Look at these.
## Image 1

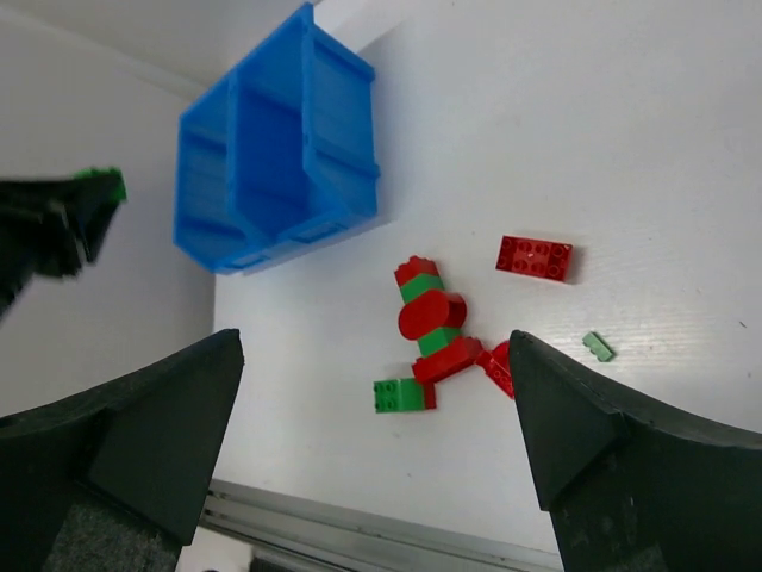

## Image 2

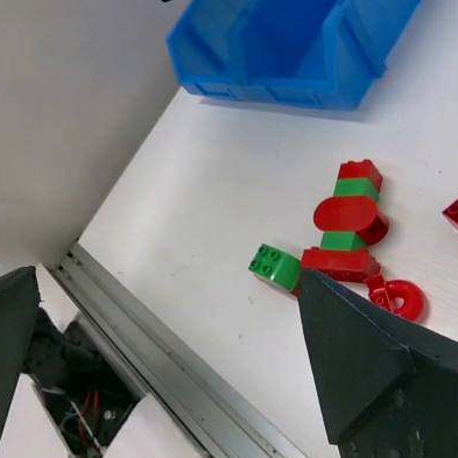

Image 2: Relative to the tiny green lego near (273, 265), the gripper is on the left.
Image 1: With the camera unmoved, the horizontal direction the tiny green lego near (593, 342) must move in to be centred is left.
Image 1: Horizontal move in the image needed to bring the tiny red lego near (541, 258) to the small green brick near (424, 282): left.
